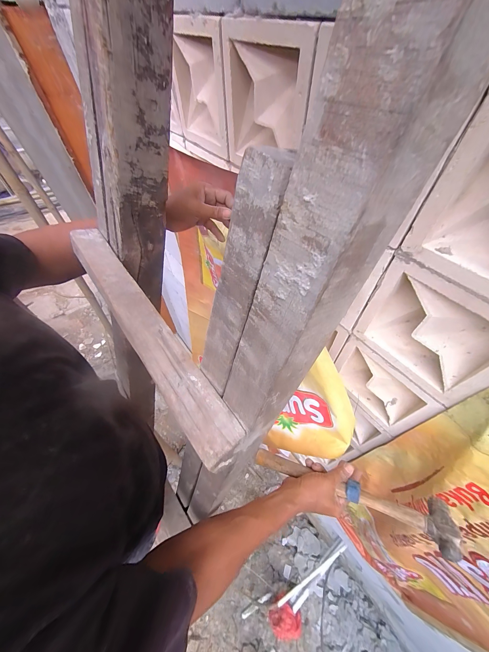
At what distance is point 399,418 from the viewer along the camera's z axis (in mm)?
523

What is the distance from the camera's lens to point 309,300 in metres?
0.124

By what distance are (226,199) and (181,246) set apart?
1.759ft

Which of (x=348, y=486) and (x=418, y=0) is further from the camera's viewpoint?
(x=348, y=486)

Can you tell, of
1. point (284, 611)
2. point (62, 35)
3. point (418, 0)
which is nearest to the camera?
point (418, 0)

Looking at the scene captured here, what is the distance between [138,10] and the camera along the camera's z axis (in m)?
0.217

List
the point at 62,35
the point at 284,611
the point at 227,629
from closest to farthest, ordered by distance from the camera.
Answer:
the point at 62,35
the point at 284,611
the point at 227,629

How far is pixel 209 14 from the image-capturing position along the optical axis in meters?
0.389

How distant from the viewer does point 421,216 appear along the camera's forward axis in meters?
0.300

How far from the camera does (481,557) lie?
0.501 metres

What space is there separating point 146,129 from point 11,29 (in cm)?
134.7

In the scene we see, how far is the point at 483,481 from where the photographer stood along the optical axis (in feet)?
1.300

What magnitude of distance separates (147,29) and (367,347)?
0.528 meters

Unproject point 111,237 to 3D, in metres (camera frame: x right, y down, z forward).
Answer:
(-0.195, -0.130, 0.359)

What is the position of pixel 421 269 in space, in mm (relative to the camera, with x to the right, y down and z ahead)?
(239, -77, 330)

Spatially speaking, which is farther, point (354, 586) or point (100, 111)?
point (354, 586)

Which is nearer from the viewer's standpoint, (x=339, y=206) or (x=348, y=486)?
(x=339, y=206)

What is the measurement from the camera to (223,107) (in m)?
0.459

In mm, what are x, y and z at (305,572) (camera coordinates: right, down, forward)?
(398, 1600, 1591)

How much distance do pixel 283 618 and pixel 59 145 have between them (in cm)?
341.4

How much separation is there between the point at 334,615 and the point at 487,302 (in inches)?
87.81

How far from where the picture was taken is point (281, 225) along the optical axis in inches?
4.83

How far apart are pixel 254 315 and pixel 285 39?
0.405 meters
